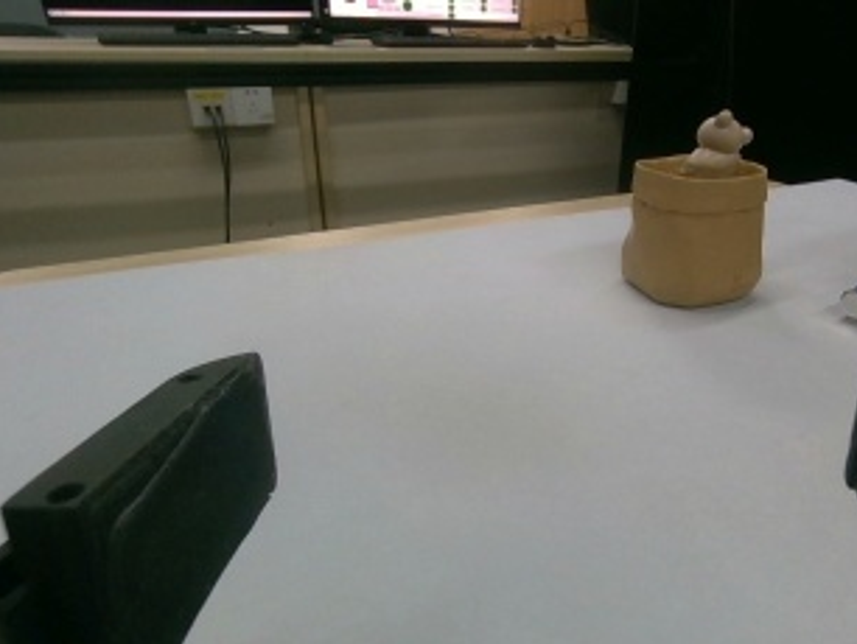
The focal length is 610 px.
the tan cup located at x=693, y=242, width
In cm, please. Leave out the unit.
7.5
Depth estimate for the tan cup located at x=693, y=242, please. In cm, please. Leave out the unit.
34.3
